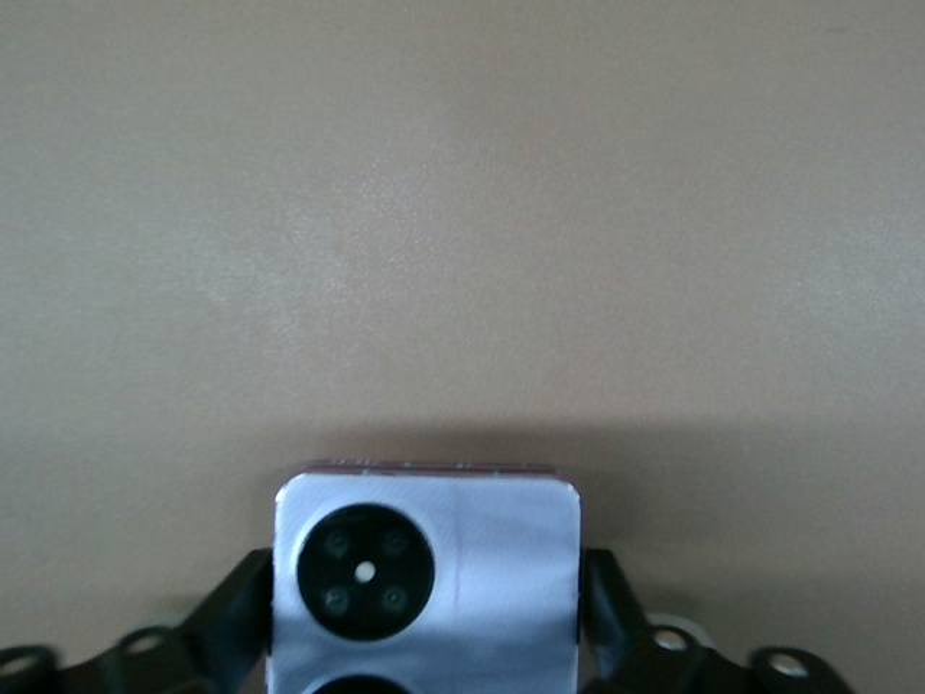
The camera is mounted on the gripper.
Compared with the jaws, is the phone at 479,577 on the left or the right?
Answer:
I'd say right.
